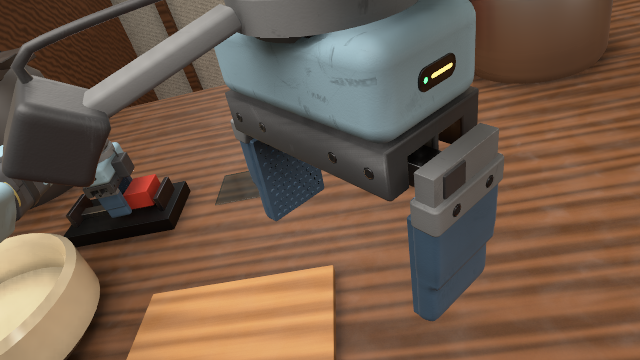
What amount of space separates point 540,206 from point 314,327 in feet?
1.21

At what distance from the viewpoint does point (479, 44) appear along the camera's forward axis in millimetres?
969

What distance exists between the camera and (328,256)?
0.68 metres

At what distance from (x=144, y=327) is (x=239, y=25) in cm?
59.3

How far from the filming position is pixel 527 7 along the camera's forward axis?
860mm

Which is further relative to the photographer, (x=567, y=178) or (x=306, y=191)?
(x=567, y=178)

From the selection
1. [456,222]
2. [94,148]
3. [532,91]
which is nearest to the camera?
[94,148]

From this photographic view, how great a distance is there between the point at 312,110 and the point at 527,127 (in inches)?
30.45

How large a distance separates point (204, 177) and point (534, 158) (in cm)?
63.9

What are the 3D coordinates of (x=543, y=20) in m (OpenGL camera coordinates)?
(0.426, 0.304, -0.865)

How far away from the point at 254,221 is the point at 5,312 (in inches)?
16.23

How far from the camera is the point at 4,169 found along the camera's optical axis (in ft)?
0.41

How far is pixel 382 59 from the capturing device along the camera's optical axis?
0.412 feet

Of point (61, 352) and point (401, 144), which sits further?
point (61, 352)

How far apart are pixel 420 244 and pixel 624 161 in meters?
0.68

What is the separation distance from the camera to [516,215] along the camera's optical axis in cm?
65.5

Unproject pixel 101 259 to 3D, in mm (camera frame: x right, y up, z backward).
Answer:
(-393, -143, -817)

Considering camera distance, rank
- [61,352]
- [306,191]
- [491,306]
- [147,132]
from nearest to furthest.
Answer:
[306,191] → [491,306] → [61,352] → [147,132]

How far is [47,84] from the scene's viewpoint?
13.3 centimetres

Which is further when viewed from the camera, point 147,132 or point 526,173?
point 147,132

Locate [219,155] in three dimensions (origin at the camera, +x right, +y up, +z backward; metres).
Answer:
(-0.228, 0.056, -1.032)

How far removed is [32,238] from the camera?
2.465 feet

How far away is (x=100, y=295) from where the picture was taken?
0.74m
